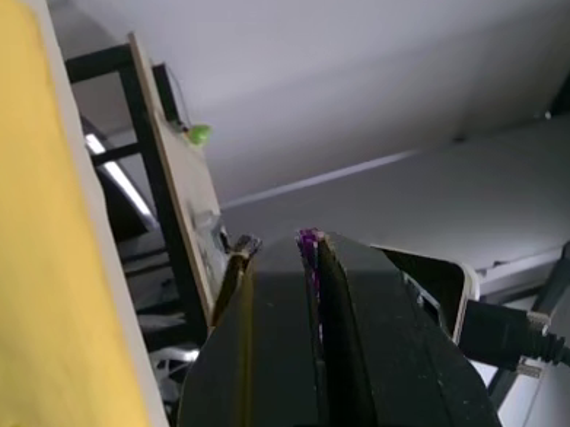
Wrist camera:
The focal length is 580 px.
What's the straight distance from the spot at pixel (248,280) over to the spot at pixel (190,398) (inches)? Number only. 0.8
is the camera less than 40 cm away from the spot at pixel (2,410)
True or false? True.
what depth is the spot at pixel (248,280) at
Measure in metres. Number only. 0.078
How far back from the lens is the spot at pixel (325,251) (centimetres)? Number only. 8.9
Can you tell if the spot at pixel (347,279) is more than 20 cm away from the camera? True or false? False.
